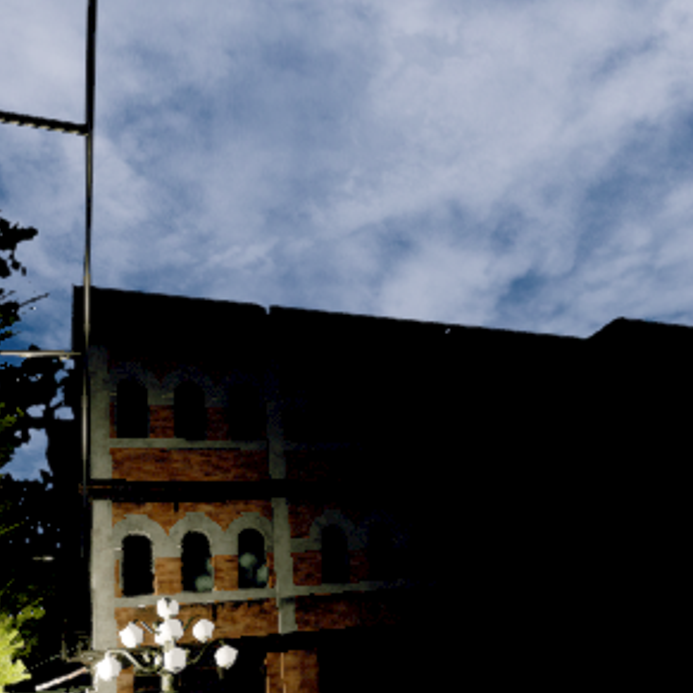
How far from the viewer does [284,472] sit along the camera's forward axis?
48.1 feet

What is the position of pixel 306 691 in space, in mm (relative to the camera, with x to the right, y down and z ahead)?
(-780, 6320, 13180)

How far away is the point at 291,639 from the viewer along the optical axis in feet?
43.7

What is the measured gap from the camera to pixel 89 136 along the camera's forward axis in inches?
141

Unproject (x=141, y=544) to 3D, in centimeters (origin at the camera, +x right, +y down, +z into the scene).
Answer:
(-355, 359, 1368)

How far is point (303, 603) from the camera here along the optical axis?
1385 centimetres

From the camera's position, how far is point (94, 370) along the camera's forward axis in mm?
14428

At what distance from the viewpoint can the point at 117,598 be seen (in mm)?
12950

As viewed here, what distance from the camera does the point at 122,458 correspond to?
14064mm

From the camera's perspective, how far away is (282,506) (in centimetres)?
1436

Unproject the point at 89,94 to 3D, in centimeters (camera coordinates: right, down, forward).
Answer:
(-94, -89, 337)

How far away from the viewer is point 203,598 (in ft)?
43.7

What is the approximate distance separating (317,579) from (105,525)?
379 cm
